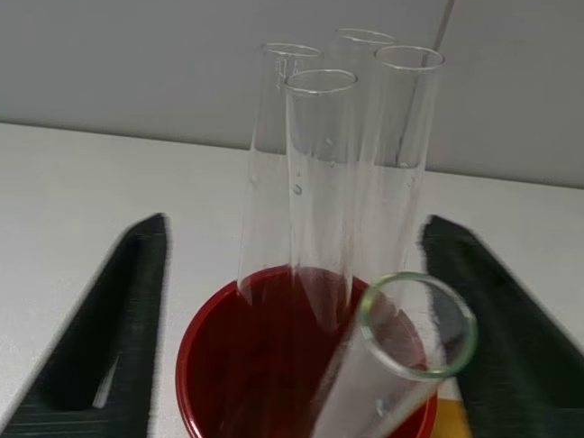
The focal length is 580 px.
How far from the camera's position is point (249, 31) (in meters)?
0.309

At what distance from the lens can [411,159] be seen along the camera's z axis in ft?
1.159

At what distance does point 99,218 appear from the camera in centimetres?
32.9

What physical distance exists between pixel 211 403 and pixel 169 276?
11.3cm

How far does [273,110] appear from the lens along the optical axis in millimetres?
345

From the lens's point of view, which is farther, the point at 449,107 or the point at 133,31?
the point at 449,107

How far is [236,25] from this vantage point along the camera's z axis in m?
0.307

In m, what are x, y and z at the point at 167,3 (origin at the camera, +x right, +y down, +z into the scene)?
(-0.065, -0.111, 0.300)

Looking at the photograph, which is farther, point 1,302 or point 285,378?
point 1,302

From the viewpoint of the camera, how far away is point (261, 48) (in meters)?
0.310

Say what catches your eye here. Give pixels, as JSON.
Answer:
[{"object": "dark red cup", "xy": [252, 434]}, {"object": "clear empty tube", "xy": [370, 398]}]

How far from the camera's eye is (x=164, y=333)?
11.30 inches

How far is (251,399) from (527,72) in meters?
0.219

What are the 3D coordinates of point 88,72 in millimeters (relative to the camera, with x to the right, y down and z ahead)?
(-120, -86, 338)

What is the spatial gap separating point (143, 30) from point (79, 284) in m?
0.141

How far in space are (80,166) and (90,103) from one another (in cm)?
4.0

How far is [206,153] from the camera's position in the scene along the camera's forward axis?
0.371 metres
